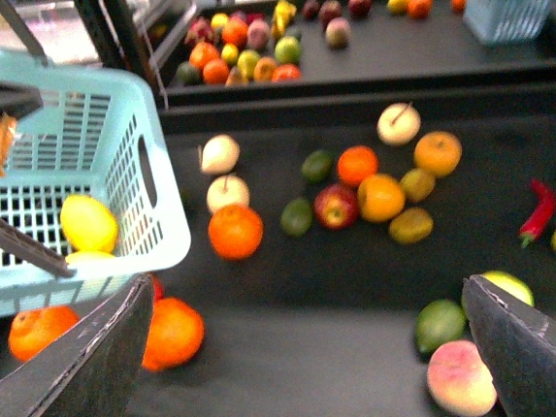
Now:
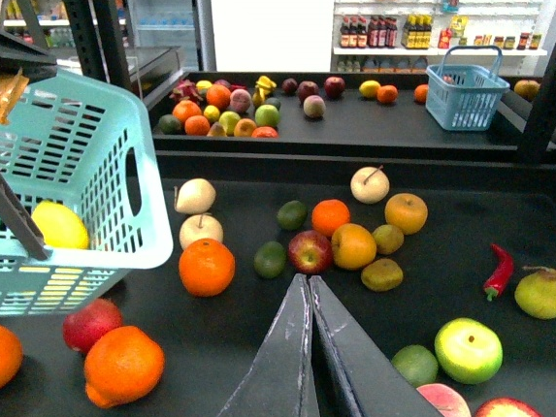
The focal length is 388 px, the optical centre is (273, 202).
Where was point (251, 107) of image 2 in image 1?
[271, 41]
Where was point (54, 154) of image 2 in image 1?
[72, 145]
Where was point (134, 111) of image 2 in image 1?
[139, 96]
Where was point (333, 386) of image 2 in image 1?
on the gripper
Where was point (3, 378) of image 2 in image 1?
hidden
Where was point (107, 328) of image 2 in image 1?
hidden
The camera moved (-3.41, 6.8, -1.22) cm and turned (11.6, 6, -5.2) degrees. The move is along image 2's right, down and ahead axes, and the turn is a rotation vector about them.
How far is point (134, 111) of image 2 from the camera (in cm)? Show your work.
In image 1: (139, 96)
Lens distortion: small
Corrected for the turn = (139, 96) rotated by (-11.6, -6, 5.2) degrees = (105, 161)
Disparity in y = 161 - 111 = 50 px
Pixels from centre = 161 - 202 = -41 px
Depth = (focal length * move down - pixels from centre * move ahead) / disparity = (388 * 6.8 - (-41) * (-1.22)) / 50 = (2638.4 - 50.02) / 50 = 2588.38 / 50 = 51.8 cm
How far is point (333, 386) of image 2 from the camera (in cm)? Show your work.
In image 1: it moves with the camera, so can't triangulate
Estimated depth: about 7.4 cm
